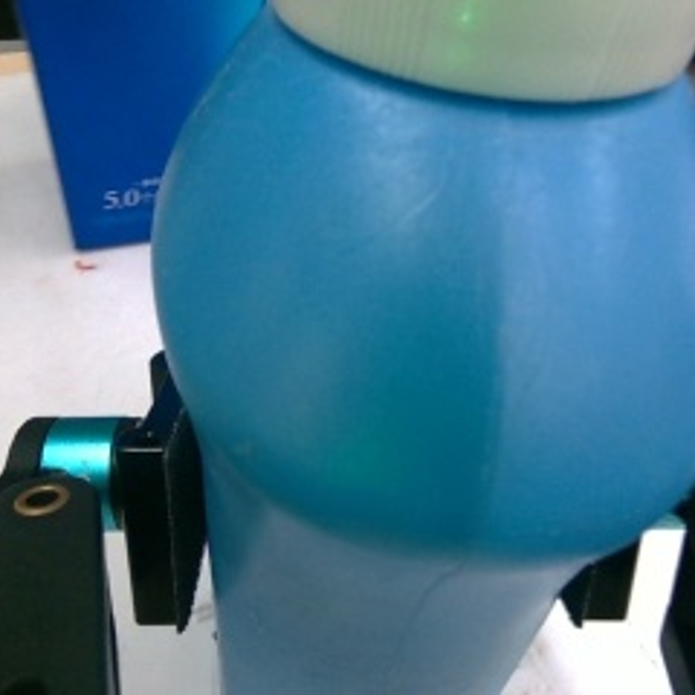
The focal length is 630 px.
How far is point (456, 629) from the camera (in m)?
0.072
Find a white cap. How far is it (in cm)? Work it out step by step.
Location: (516, 50)
Endpoints: (328, 50), (693, 50)
Apparent size = 693 - 328 = 365 px
True size ≈ 2.9 cm
Distance from the camera = focal length · true size / apparent size = 630 · 2.9 / 365 = 5.0 cm
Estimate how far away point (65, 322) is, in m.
0.295
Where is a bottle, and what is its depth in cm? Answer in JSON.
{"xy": [444, 253], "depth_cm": 5.0}
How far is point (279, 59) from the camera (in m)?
0.055
